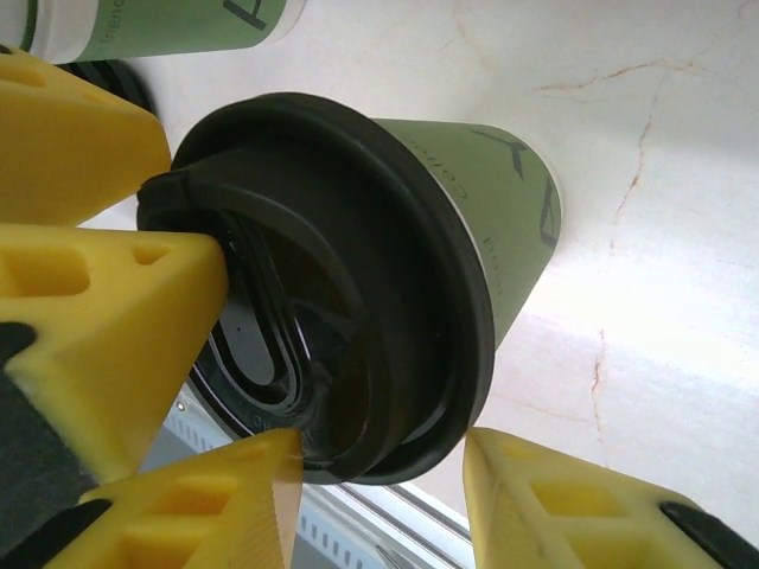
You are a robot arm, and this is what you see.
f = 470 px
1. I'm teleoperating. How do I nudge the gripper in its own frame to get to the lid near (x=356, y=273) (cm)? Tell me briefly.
Roughly 0.5 centimeters left, 4.1 centimeters up and 0.2 centimeters back.
